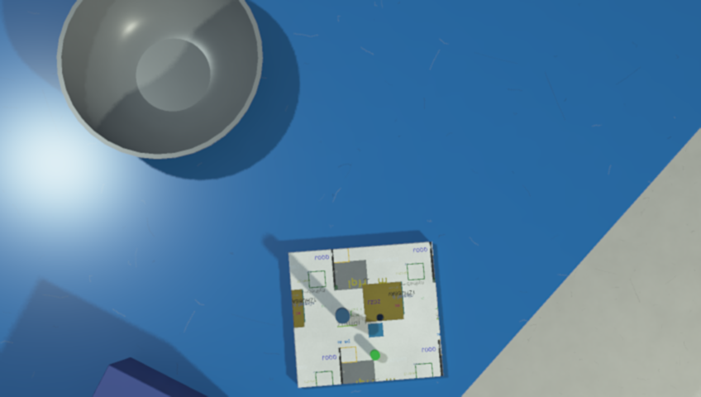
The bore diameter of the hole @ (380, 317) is 0.5 cm.
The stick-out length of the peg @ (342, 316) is 4.3 cm.
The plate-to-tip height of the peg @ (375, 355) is 1.2 cm.
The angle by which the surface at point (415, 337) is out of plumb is 90 deg.
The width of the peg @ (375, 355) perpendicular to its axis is 0.7 cm.
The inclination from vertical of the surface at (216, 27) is 48 deg.
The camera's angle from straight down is 6 deg.
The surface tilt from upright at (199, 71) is 90 deg.
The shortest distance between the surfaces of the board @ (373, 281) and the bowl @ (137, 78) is 9.2 cm.
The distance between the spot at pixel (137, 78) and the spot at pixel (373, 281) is 22.1 cm.
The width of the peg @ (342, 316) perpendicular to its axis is 1.0 cm.
